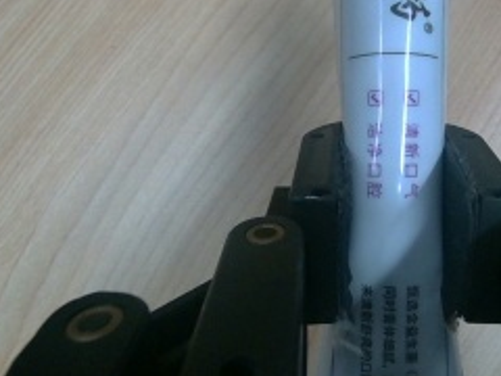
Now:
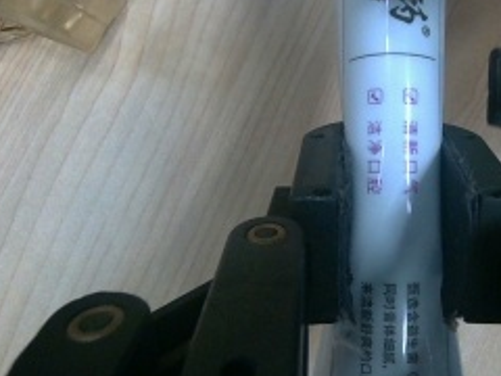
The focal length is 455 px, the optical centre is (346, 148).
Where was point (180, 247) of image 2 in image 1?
[312, 127]
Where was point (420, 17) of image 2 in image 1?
moved
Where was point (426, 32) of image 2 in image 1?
moved
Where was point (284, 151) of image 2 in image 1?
hidden
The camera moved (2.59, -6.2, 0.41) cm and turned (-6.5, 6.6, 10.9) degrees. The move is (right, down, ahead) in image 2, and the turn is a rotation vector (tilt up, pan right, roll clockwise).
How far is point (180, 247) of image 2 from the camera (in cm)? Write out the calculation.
In image 1: (312, 127)
Lens distortion: small
Without the rotation = (312, 127) rotated by (6.5, -6.6, -10.9) degrees = (250, 86)
Shift in y = 86 - 247 = -161 px
Pixels from centre = 86 - 148 = -62 px
Depth = (focal length * move down - pixels from centre * move ahead) / shift = (455 * (-6.2) - (-62) * 0.41) / (-161) = (-2821 - (-25.42)) / (-161) = -2795.58 / (-161) = 17.4 cm
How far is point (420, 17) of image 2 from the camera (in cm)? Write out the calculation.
In image 1: it moved, so can't triangulate
Depth by eye ~ 7.5 cm
